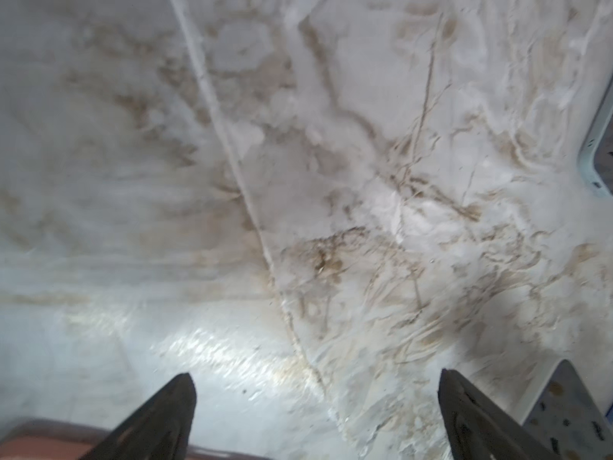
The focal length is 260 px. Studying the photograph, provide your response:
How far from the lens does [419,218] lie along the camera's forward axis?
184mm

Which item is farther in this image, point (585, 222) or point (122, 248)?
point (585, 222)

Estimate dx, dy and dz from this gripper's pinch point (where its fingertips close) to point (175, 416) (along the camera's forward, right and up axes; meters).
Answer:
(-0.012, -0.044, 0.000)

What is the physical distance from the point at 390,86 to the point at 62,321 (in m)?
0.21

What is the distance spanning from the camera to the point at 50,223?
0.12 m

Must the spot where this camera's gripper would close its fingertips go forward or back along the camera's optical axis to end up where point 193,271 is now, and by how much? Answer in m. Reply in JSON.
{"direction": "forward", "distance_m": 0.045}

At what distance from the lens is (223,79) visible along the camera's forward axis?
132 mm

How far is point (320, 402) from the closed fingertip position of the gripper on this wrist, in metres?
0.10

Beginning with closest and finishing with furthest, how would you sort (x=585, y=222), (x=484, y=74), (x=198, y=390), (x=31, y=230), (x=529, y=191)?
(x=31, y=230) → (x=198, y=390) → (x=484, y=74) → (x=529, y=191) → (x=585, y=222)

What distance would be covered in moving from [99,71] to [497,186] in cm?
26.4

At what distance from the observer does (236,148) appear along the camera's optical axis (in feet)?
0.45

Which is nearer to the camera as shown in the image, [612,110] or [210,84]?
[210,84]

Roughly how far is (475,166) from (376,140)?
0.304ft

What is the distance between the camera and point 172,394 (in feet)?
0.27

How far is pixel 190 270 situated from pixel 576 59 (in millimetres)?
347

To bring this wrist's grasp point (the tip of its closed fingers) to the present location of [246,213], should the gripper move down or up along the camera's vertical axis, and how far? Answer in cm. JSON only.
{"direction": "up", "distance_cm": 6.3}

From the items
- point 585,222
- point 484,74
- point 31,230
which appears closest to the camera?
point 31,230

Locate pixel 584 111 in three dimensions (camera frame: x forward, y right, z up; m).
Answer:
(0.236, 0.262, 0.104)

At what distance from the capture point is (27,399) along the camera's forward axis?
4.71 inches

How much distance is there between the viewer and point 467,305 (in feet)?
0.70

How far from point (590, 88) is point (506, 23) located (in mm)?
128

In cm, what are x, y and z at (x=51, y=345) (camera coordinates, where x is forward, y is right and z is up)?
(12.1, -11.5, -4.9)

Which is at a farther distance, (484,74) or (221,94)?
(484,74)

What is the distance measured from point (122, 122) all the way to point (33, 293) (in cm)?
7.9

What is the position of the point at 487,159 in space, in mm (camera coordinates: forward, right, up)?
(200, 144, 52)

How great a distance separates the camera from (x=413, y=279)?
18.8cm

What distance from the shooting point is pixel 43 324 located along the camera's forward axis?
11.9 centimetres
